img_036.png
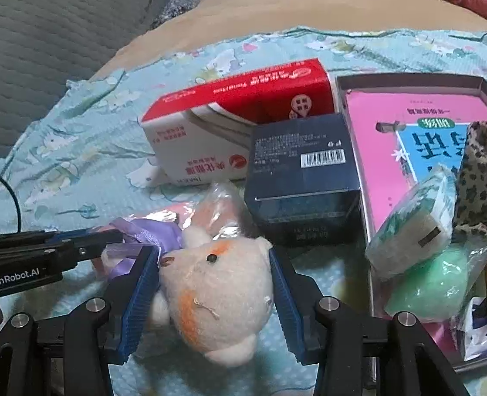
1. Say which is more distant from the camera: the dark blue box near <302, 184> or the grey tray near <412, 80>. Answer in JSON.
{"result": "grey tray"}
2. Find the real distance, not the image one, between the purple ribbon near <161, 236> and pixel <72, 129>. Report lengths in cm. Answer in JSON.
{"result_cm": 49.4}
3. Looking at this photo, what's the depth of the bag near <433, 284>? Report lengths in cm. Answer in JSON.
{"result_cm": 11.5}
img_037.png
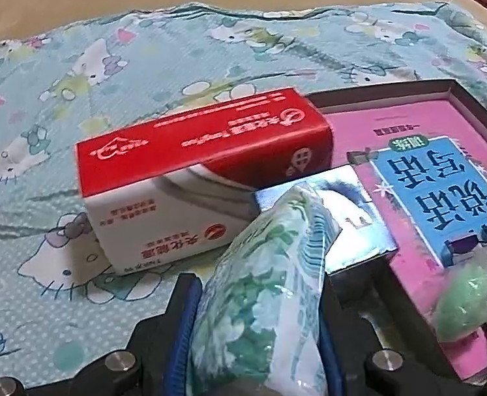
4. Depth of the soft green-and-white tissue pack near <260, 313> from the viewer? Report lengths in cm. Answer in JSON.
{"result_cm": 8.5}
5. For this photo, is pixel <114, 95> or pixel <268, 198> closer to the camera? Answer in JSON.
{"result": "pixel <268, 198>"}
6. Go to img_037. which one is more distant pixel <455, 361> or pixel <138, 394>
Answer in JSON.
{"result": "pixel <455, 361>"}
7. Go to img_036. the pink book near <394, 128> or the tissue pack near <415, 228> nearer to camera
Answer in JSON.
{"result": "tissue pack"}
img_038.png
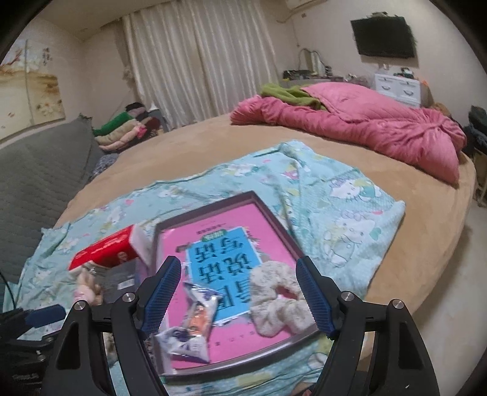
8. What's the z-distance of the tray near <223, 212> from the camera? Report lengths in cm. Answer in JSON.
{"result_cm": 40.3}
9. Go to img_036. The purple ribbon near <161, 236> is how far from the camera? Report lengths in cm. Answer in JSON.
{"result_cm": 12.9}
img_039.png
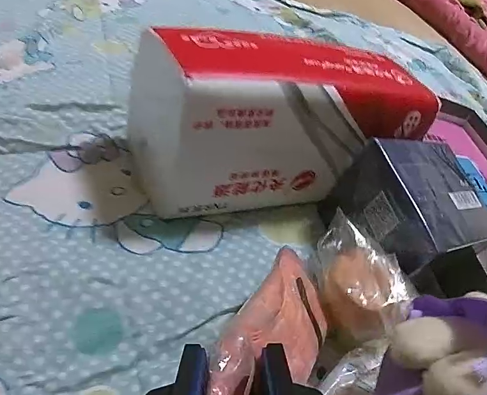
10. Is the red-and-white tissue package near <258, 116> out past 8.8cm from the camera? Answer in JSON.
{"result": true}
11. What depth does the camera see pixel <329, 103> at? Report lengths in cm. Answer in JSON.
{"result_cm": 19.1}
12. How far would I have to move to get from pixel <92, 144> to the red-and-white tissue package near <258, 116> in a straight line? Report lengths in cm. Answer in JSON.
{"result_cm": 10.8}
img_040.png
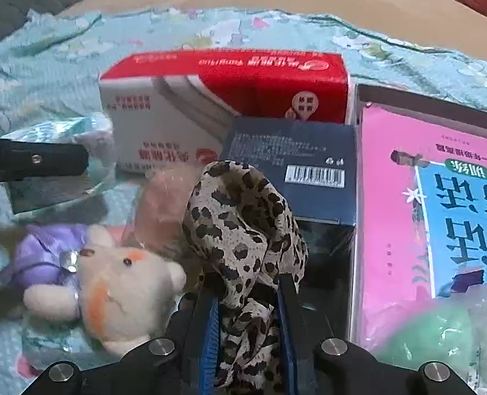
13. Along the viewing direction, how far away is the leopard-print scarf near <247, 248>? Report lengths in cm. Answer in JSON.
{"result_cm": 10.7}
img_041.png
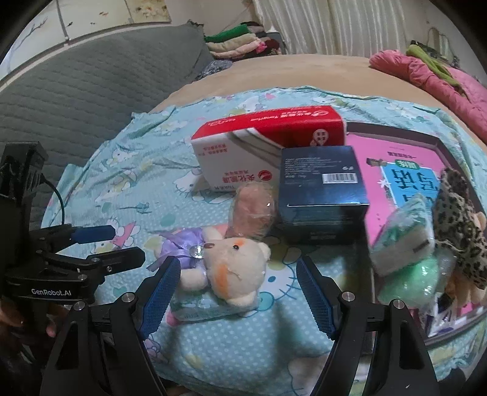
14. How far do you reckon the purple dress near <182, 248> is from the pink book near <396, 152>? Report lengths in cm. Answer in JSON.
{"result_cm": 32.8}
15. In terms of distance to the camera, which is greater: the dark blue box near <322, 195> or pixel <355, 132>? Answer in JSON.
{"result": "pixel <355, 132>"}
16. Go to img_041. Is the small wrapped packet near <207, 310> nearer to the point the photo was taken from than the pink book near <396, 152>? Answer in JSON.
{"result": true}
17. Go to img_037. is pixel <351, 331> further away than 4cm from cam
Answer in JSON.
{"result": true}
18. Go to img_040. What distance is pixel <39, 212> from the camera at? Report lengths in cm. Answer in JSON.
{"result_cm": 23.0}
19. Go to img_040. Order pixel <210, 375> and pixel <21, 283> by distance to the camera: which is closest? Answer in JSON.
{"result": "pixel <210, 375>"}
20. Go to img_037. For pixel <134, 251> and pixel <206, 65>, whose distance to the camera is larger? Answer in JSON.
{"result": "pixel <206, 65>"}
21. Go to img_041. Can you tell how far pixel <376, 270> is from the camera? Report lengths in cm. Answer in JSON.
{"result_cm": 10.8}
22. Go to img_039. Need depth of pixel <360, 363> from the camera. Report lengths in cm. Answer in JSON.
{"result_cm": 14.4}
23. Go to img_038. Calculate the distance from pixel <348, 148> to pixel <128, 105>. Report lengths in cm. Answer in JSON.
{"result_cm": 284.2}
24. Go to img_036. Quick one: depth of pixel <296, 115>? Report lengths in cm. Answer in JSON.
{"result_cm": 20.9}
